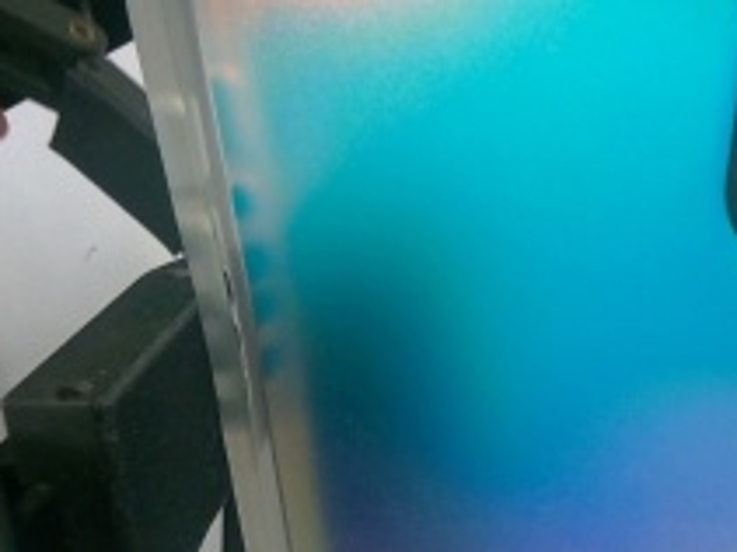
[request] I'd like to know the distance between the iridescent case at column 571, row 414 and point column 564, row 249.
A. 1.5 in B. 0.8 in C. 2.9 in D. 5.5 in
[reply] B.
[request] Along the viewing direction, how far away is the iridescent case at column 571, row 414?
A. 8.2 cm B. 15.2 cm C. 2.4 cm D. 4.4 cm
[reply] A.
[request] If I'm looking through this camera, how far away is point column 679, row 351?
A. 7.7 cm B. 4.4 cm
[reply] A.
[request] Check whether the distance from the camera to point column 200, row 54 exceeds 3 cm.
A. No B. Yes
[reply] B.
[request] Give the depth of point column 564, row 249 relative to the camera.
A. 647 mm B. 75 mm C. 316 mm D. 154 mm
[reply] B.
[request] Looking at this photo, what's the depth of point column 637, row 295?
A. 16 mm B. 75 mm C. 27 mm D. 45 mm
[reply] B.
